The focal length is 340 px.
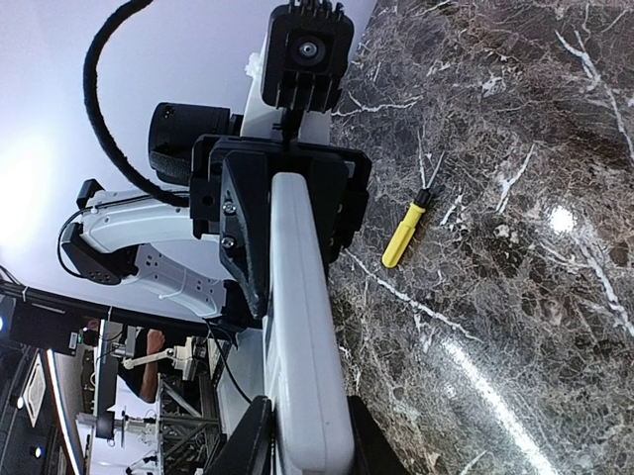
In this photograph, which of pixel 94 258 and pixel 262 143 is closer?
pixel 262 143

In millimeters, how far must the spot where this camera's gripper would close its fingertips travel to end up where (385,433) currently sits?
304

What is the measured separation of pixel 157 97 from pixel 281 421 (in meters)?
0.692

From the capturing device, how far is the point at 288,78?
0.141 metres

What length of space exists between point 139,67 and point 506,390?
759 mm

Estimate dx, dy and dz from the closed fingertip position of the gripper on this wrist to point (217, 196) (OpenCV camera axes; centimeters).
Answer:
(-4.9, -7.5, 8.7)

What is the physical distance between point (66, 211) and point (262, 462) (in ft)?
2.623

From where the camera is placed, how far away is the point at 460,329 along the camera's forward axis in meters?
0.285

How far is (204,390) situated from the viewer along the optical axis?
3577 millimetres

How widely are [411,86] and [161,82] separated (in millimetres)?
479

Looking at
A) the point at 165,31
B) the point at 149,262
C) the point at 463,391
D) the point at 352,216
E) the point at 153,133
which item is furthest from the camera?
the point at 165,31

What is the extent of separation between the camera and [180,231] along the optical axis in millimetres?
336

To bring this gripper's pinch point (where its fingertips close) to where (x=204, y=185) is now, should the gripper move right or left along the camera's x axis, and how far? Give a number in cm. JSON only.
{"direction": "left", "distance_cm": 5.6}

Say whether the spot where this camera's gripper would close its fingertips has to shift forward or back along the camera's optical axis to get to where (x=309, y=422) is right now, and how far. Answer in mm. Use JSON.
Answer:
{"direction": "back", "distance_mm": 25}

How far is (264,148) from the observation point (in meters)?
0.164

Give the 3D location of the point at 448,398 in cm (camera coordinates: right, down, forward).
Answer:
(13.1, 14.9, 27.4)

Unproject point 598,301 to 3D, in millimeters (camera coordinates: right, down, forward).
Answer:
(203, 44, 173)

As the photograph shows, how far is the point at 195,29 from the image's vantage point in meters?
0.561

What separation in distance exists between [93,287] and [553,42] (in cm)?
98.6

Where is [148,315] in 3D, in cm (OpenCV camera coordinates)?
(-42.5, 20.5, 82.4)

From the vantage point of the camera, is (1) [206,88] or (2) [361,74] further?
(1) [206,88]

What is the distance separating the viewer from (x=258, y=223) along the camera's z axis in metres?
0.138

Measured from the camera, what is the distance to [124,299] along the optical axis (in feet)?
2.592

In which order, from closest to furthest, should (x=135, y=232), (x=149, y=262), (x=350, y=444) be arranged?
(x=350, y=444), (x=135, y=232), (x=149, y=262)

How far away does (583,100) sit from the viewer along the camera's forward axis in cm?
19.8

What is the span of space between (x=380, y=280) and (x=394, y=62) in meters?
0.338

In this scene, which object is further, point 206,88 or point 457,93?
point 206,88
